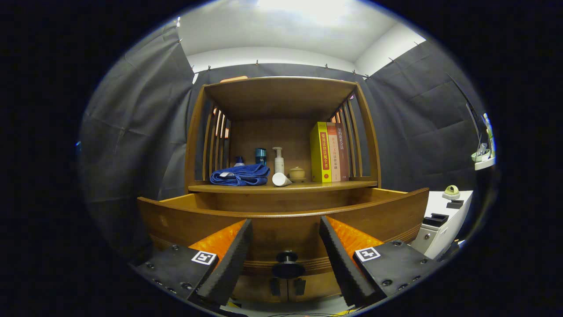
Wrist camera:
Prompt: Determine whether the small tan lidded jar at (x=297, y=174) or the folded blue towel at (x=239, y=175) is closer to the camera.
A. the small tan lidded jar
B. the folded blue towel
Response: B

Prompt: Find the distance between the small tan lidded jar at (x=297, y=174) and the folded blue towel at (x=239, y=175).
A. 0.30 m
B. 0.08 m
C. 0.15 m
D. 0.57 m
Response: A

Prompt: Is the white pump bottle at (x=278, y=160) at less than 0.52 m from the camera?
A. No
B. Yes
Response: A

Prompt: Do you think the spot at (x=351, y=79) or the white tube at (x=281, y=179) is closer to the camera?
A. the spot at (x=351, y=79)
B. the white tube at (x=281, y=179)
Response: B

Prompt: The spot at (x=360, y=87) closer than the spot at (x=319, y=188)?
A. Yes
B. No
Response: B

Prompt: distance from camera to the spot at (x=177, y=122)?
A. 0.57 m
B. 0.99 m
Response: B

